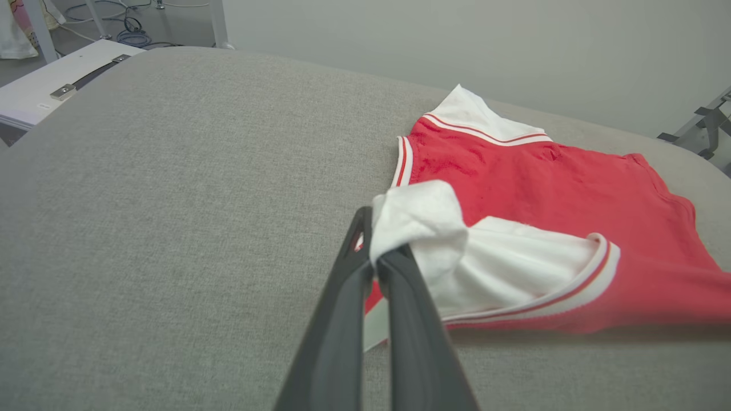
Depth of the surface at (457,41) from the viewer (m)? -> 0.587 m.
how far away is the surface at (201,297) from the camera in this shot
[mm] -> 182 mm.
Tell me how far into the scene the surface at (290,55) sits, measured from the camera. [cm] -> 63.4 cm.
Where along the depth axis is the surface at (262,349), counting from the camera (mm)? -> 172 mm.
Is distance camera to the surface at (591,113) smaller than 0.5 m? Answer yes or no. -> No.
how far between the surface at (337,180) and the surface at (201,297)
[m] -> 0.141 m.
